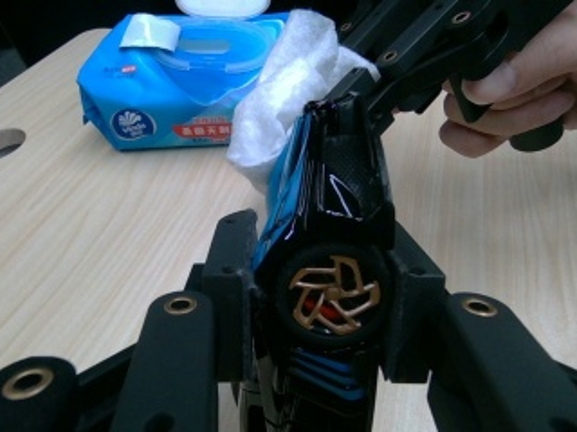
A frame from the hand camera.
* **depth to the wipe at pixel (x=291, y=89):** 4.8 in
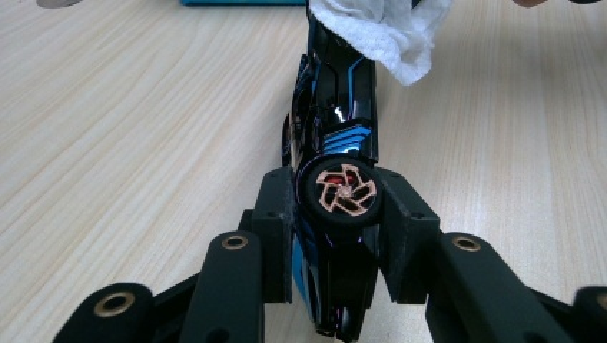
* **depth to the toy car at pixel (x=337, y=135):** 3.7 in
